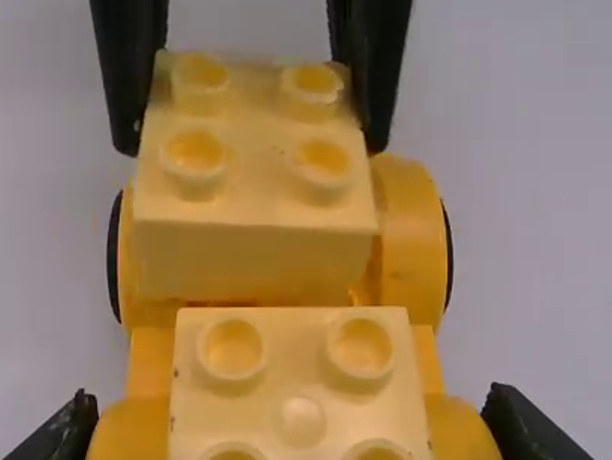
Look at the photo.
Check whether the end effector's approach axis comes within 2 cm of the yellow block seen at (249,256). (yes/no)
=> No
